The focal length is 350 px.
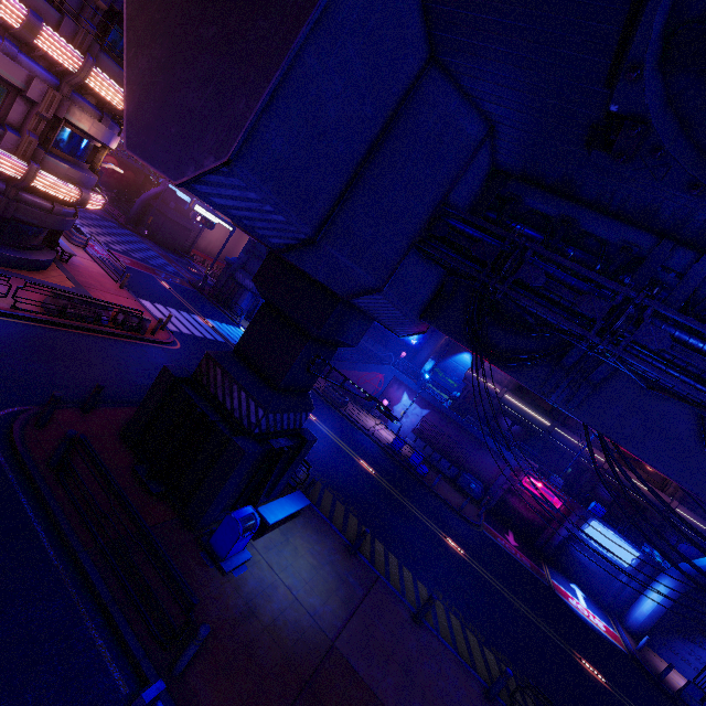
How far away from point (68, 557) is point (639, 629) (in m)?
31.8

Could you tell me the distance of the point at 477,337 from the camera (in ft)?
35.4

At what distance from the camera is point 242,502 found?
433 inches

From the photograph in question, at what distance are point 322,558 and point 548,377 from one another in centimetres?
921

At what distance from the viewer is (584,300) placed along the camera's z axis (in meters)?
7.26

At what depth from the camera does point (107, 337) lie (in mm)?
16312

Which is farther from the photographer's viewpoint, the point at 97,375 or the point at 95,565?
the point at 97,375

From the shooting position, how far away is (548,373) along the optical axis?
10.7m

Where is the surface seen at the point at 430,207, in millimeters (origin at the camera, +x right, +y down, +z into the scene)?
(1880, -3506, 8531)

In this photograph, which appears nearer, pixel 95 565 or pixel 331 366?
pixel 95 565

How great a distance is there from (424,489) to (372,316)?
17.2 metres

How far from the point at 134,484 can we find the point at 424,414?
25.5m

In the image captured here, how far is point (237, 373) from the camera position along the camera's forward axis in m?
10.6

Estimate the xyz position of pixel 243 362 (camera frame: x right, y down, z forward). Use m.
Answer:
(-3.41, 0.29, 10.95)

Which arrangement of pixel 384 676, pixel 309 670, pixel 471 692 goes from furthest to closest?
pixel 471 692
pixel 384 676
pixel 309 670

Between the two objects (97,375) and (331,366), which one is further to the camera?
(97,375)

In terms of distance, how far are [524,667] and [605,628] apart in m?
13.3

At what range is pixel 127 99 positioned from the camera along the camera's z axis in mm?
6582

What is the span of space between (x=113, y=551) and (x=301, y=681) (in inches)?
198

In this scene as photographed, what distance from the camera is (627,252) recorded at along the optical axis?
27.8ft

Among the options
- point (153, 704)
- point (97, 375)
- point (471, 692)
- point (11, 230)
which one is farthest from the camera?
point (11, 230)

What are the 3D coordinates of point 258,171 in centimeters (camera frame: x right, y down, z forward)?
(-160, -307, 598)

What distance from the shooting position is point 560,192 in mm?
8961
